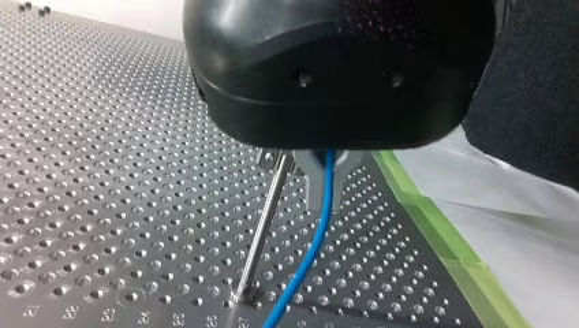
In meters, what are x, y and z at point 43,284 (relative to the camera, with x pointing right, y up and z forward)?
(-0.149, -0.064, 0.247)

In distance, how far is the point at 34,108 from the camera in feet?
1.38

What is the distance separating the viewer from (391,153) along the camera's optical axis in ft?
1.97

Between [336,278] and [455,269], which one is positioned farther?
[455,269]

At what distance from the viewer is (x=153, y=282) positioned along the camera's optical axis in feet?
0.89

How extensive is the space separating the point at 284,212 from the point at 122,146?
0.564 ft

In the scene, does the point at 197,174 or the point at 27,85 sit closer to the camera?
the point at 197,174

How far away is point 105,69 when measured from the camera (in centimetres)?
56.7

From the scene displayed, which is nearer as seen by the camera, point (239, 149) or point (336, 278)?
point (336, 278)

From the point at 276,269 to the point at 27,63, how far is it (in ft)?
1.39

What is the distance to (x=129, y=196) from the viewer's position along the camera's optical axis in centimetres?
34.2

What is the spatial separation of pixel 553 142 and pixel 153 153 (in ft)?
2.25

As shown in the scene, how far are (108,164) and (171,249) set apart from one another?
12.2cm

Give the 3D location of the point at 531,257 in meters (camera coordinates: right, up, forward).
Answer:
(0.260, -0.088, 0.456)

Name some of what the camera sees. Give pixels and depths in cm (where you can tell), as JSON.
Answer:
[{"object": "thin upright metal post", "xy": [264, 224], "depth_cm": 25.4}, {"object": "white sheet", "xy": [519, 224], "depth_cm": 52.7}, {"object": "blue cable", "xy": [310, 252]}]

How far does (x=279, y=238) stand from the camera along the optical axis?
1.151ft

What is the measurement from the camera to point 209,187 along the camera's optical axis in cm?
38.7

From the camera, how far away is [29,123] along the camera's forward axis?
394 millimetres
